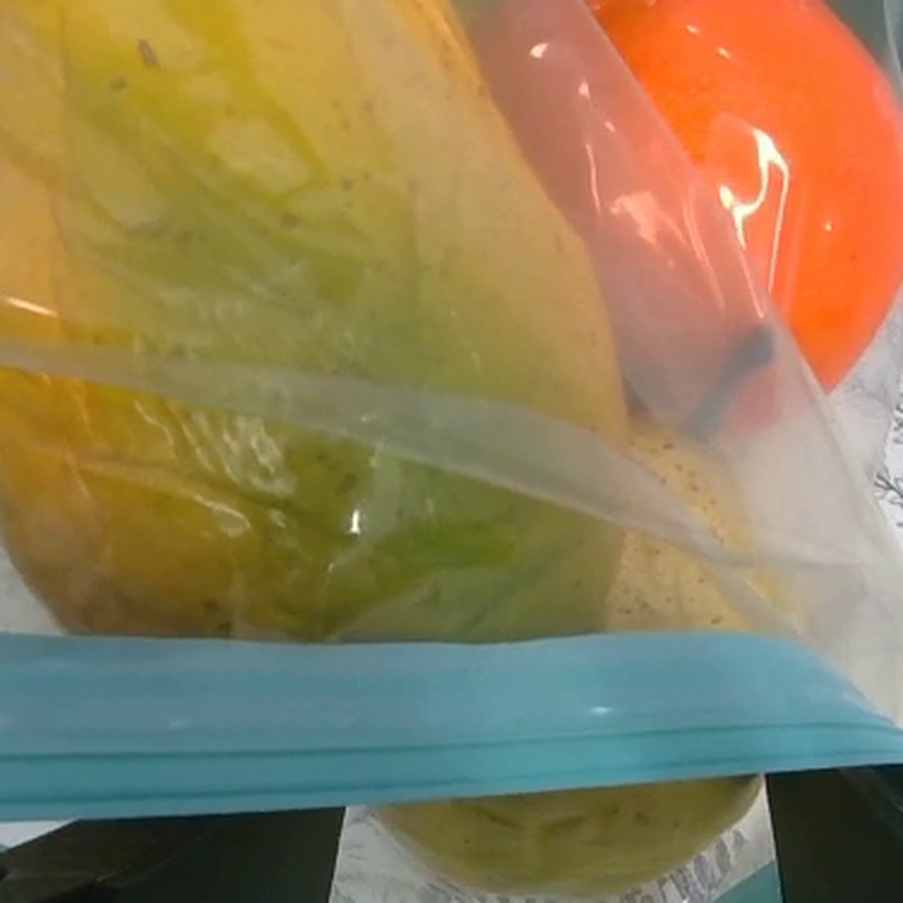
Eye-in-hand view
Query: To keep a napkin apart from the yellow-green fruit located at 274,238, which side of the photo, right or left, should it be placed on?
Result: Right
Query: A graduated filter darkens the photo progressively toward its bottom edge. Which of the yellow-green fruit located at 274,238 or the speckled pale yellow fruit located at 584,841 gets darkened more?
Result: The speckled pale yellow fruit
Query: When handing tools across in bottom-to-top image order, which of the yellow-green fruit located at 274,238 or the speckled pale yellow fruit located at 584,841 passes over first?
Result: The speckled pale yellow fruit
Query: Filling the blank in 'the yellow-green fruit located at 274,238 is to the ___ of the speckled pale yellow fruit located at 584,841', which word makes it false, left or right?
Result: Right
